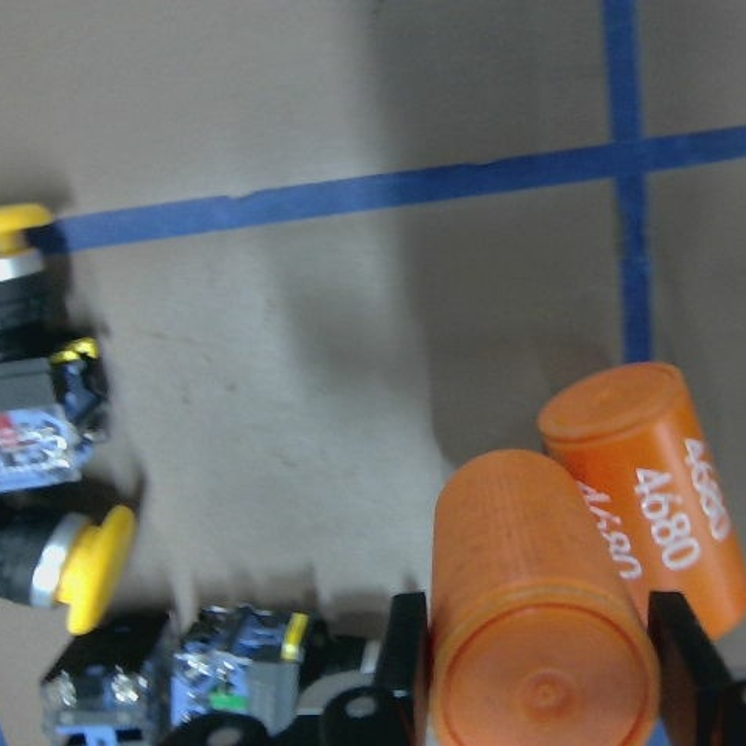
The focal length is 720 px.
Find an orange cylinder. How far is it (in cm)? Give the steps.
Position in the image: (540, 641)
Edge pixels: (432, 598), (628, 598)
Apparent size = 628 - 432 = 196 px
Actual size ≈ 3.9 cm
Distance from the camera = focal length × actual size / apparent size = 720 × 3.9 / 196 = 14.3 cm
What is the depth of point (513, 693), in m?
0.134
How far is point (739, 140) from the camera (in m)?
0.229
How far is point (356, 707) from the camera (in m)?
0.110
